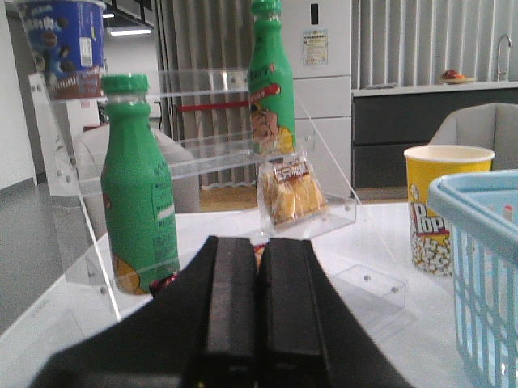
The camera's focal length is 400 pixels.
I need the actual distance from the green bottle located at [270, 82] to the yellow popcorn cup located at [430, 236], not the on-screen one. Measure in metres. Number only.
0.324
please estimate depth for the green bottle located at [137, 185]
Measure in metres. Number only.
0.366
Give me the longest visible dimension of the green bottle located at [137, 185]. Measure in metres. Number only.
0.204
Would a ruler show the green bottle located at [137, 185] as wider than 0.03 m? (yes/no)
yes
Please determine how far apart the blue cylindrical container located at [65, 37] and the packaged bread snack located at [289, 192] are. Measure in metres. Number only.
0.317
